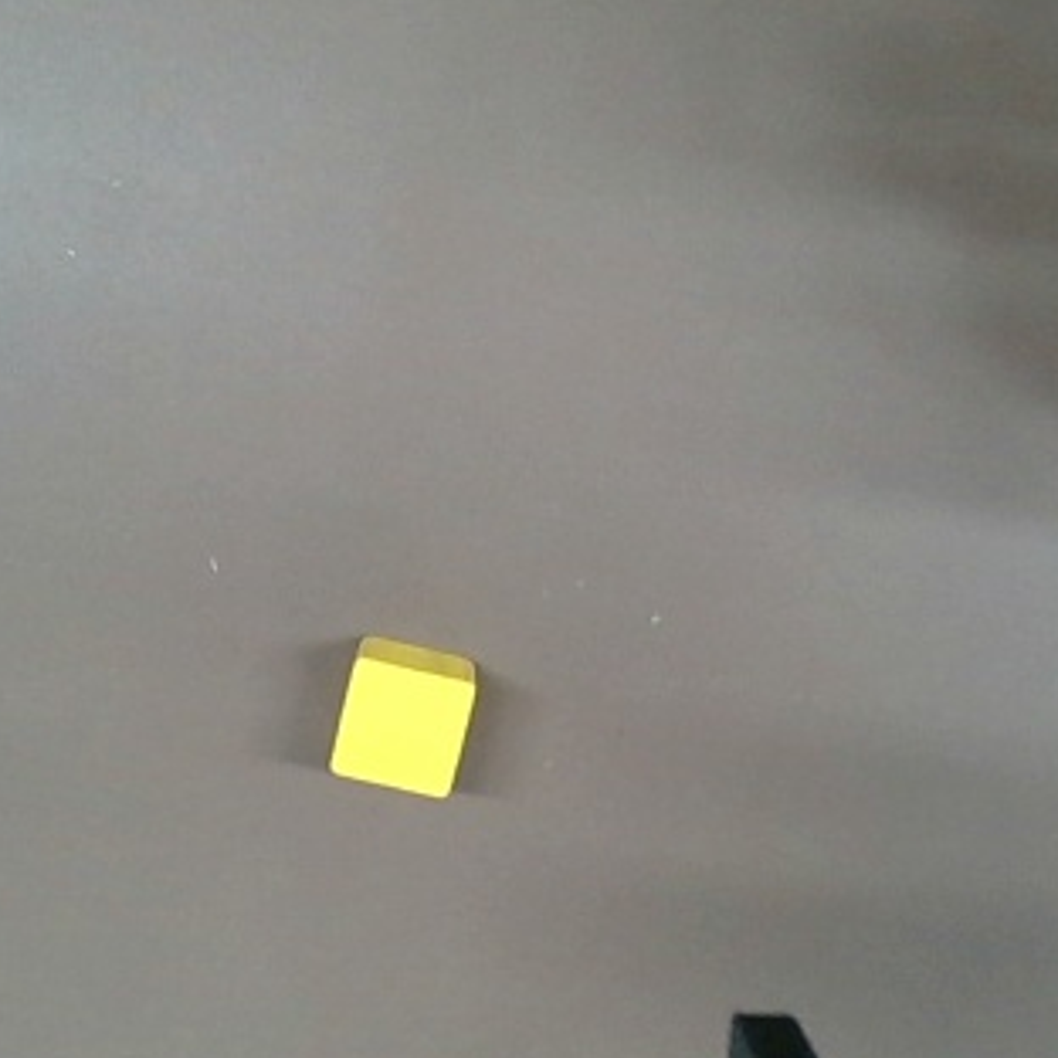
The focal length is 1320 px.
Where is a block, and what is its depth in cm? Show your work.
Position in the image: (405, 720)
Opposite edges: (339, 702), (468, 732)
Size in pixels = sqrt((468 - 339)^2 + (732 - 702)^2) = 132 px
True size ≈ 5.3 cm
Distance = focal length * true size / size in pixels = 1320 * 5.3 / 132 = 53.0 cm
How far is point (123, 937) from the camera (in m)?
0.592
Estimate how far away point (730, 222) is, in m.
0.542
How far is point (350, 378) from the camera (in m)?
0.554
